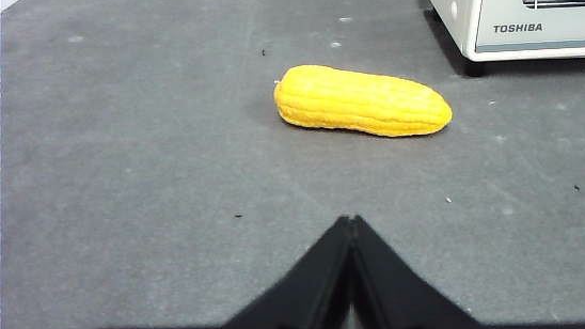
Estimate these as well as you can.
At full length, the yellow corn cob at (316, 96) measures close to 0.134 m.
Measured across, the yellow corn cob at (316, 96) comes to 0.042 m.
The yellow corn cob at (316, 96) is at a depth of 0.357 m.
